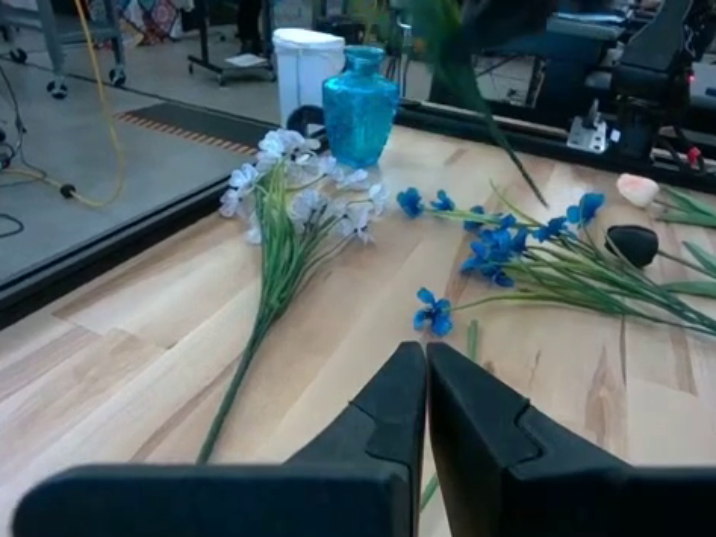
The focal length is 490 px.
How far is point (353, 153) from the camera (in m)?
0.58
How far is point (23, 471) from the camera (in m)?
0.22
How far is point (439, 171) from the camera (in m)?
0.60
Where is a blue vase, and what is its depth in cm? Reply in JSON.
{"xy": [362, 96], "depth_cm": 53.8}
